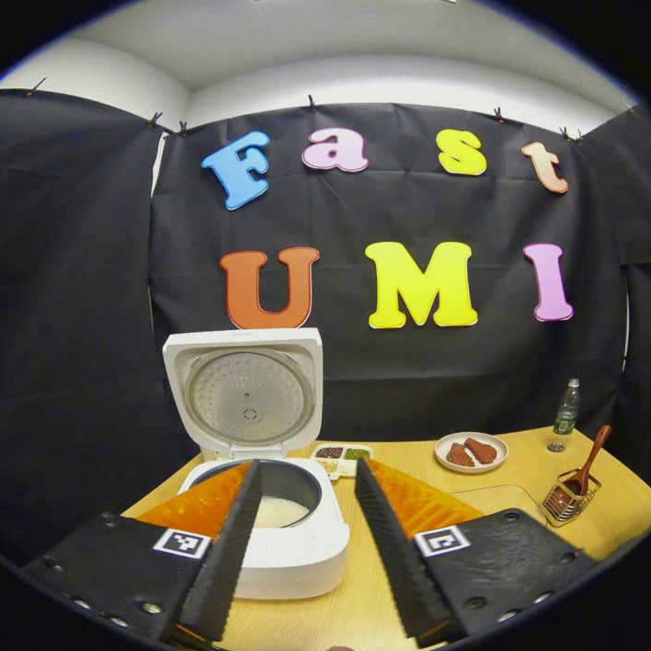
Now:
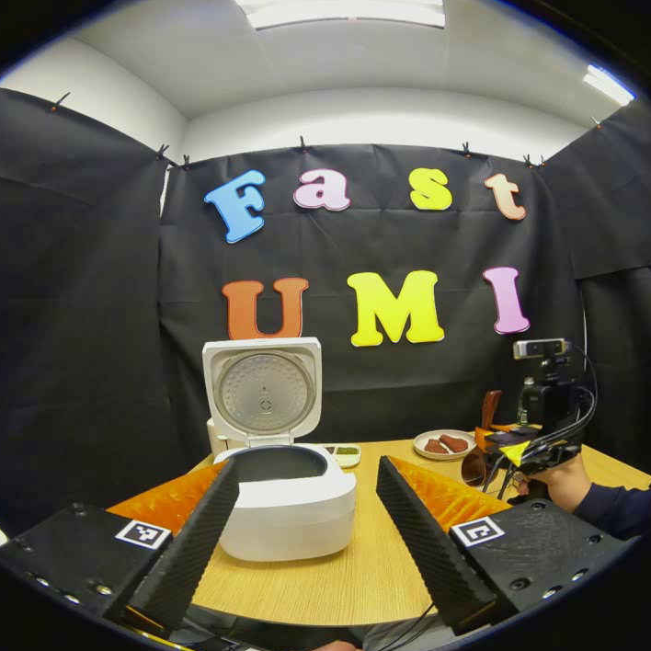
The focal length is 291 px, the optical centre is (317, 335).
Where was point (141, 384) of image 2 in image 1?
[132, 371]
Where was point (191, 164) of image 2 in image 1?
[189, 130]
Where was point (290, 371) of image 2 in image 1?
[279, 374]
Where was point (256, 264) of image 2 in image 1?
[260, 232]
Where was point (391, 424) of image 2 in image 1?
[413, 420]
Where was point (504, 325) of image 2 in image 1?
[545, 312]
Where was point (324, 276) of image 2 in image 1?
[338, 245]
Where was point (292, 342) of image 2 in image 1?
[284, 337]
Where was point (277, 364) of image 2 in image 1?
[262, 365]
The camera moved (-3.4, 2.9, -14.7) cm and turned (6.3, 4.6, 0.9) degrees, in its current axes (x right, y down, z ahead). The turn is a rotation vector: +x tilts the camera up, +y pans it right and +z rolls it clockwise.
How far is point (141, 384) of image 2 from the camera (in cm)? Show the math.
In image 1: (132, 371)
Lens distortion: too large to triangulate
Estimated depth ≈ 84.5 cm
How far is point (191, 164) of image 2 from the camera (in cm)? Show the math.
In image 1: (189, 130)
Lens distortion: too large to triangulate
Estimated depth ≈ 98.3 cm
